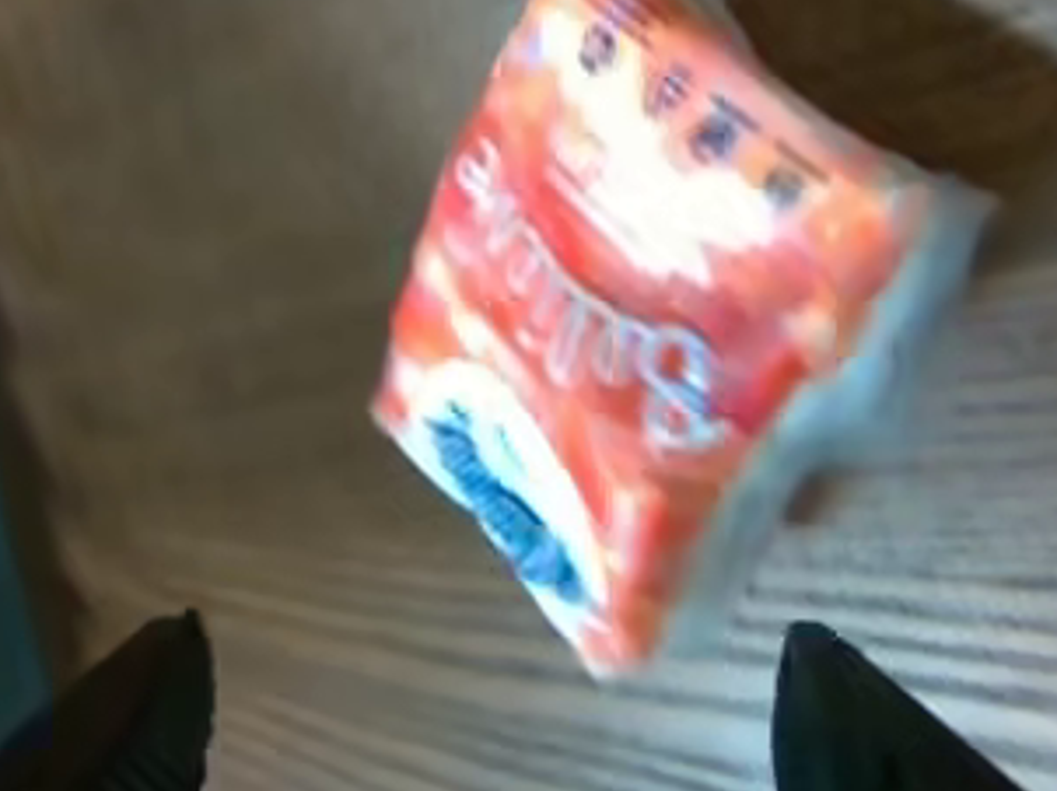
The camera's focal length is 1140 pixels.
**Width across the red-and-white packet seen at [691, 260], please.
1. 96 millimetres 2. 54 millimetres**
2

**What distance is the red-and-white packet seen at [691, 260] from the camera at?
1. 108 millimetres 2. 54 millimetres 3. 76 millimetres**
1

